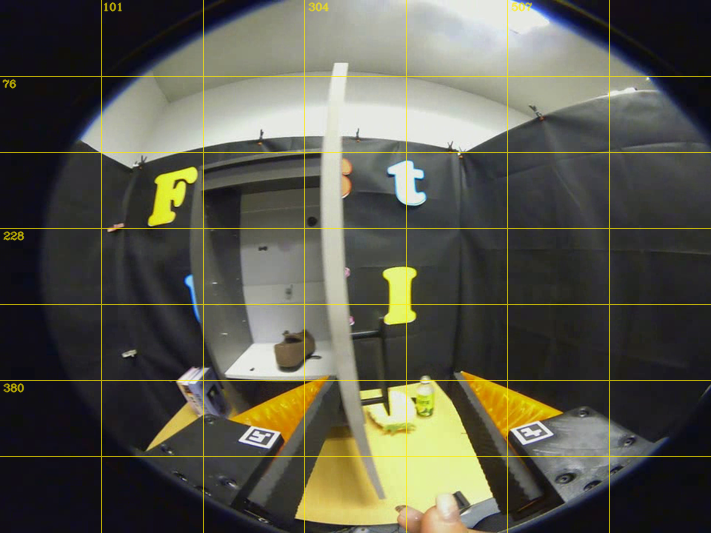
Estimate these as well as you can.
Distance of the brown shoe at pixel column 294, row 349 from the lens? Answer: Approximately 0.603 m
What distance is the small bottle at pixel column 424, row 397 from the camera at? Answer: Approximately 0.685 m
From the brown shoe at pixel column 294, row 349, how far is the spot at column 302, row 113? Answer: Approximately 1.332 m
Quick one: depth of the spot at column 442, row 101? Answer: Approximately 1.204 m
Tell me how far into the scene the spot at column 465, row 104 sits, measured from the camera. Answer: Approximately 1.229 m
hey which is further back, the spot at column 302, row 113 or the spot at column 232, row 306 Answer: The spot at column 302, row 113
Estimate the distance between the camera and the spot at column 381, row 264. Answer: Approximately 1.128 m
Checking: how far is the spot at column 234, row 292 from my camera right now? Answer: Approximately 0.728 m
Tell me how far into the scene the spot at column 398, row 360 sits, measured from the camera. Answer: Approximately 1.153 m
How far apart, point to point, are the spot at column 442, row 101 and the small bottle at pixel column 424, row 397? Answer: Approximately 1.911 m
